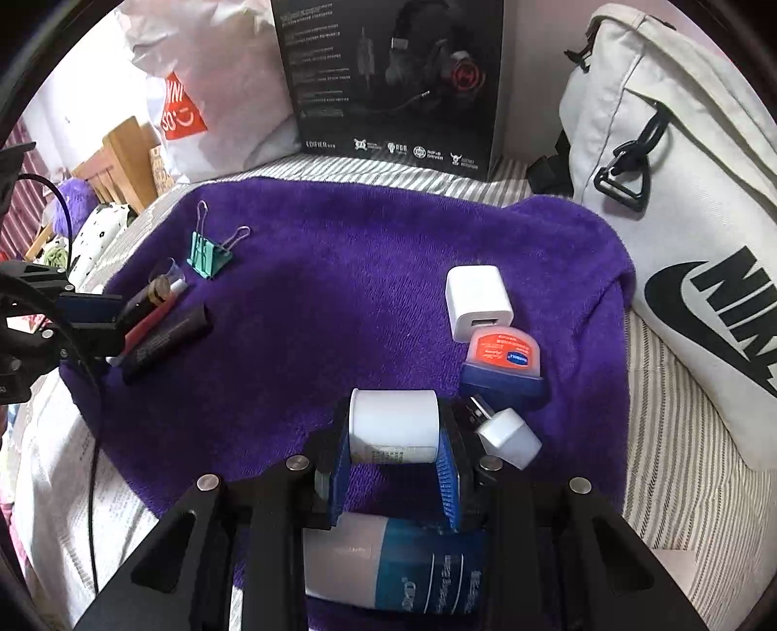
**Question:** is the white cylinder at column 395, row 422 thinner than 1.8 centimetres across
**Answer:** no

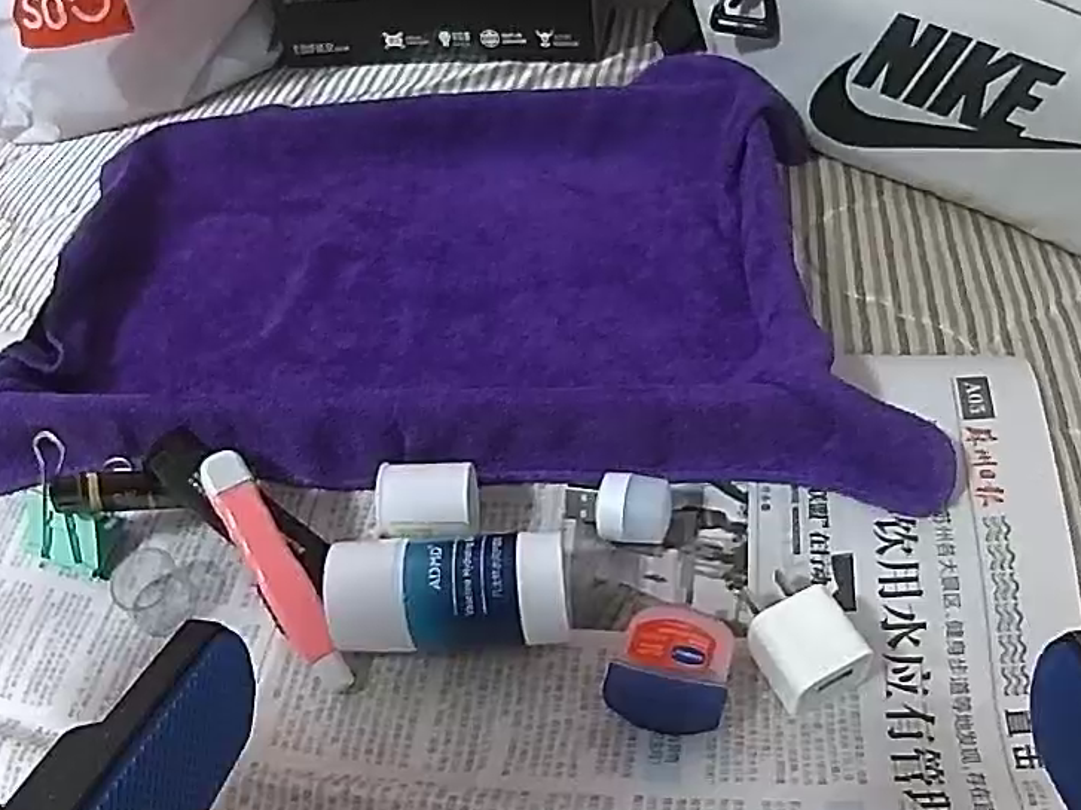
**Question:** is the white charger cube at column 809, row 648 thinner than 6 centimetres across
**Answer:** yes

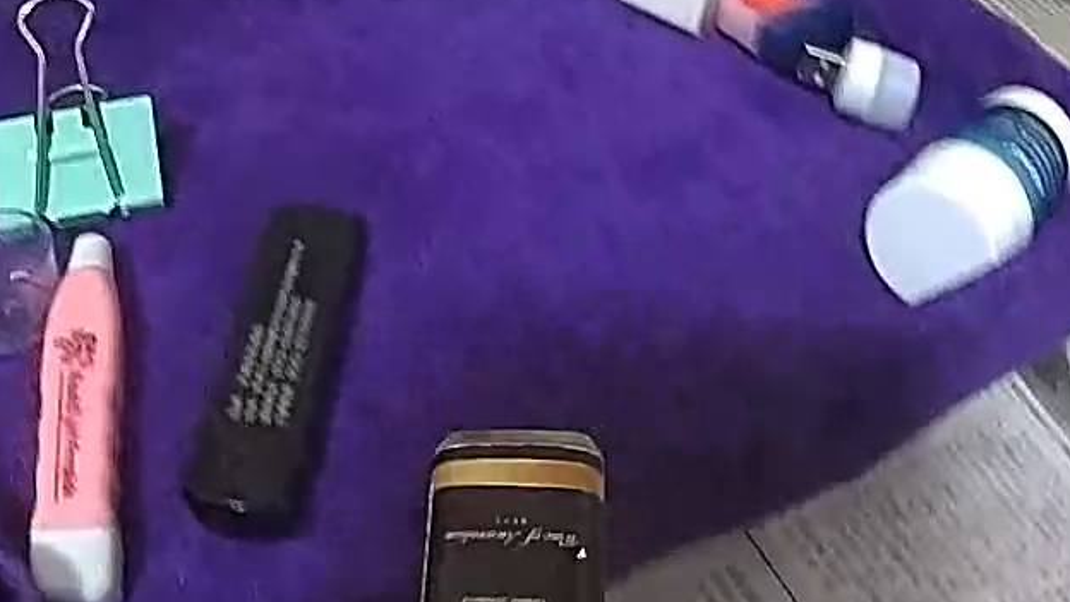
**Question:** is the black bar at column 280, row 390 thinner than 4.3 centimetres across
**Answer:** yes

